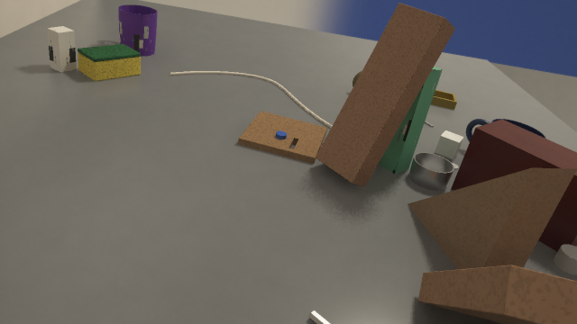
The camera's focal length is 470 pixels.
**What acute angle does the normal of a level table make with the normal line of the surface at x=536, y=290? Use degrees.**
47

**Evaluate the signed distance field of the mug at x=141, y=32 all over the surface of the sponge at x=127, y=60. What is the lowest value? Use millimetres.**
58

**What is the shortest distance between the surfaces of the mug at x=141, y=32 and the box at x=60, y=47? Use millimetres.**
128

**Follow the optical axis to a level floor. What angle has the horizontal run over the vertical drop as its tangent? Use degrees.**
61

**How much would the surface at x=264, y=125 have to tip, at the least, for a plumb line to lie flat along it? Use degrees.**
90

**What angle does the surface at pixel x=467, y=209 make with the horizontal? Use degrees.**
90

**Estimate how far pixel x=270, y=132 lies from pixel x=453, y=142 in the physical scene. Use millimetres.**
294

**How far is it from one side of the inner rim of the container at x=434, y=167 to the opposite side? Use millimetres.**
54

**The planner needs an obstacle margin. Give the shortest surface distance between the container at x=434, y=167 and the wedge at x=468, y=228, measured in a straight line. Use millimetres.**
33

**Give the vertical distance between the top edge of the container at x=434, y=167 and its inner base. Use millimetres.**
28

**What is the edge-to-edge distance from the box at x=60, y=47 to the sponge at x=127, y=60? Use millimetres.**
6

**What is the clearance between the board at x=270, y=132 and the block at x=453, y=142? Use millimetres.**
181

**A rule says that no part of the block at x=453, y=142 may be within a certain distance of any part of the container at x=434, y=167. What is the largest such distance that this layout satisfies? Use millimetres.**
74

